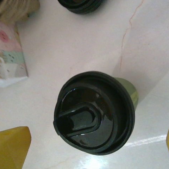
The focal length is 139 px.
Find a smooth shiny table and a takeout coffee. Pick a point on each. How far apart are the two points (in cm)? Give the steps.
Smooth shiny table: pixel (168, 52), depth ≈ 20.2 cm
Takeout coffee: pixel (94, 112), depth ≈ 12.6 cm
Gap across the image ≈ 12.9 cm
Depth gap = 20.2 − 12.6 = 7.6 cm
Total distance = √(gap across the image² + depth gap²) = √(12.9² + 7.6²) = 15.0 cm
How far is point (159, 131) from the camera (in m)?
0.218
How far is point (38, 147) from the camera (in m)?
0.352
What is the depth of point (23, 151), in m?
0.087
